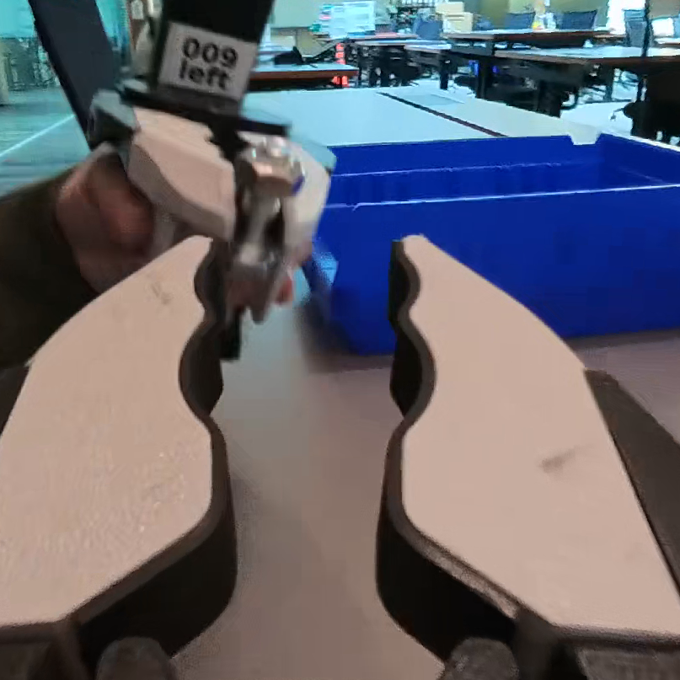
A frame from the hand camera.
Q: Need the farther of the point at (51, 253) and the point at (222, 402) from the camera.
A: point at (222, 402)
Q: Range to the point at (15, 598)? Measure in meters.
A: 0.065
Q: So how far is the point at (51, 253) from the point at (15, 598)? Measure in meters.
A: 0.250
